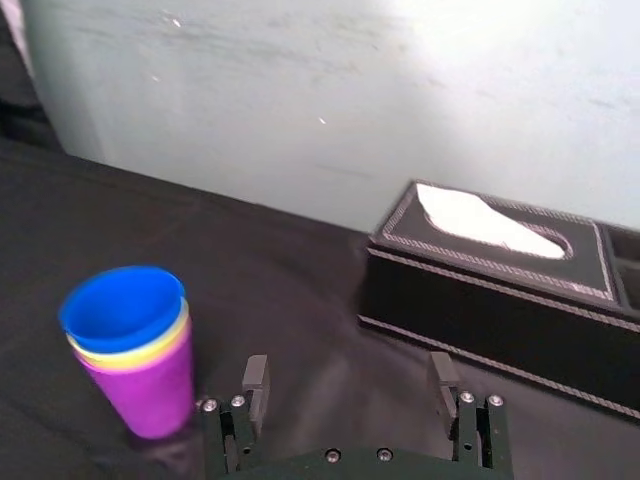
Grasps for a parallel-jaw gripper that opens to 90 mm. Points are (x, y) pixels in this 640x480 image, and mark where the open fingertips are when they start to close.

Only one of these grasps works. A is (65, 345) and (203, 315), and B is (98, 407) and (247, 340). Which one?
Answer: A

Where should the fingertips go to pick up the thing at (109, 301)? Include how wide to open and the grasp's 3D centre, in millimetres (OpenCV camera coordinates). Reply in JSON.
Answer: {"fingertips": [[57, 365], [204, 311]], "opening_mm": 85, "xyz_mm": [-115, 55, 240]}

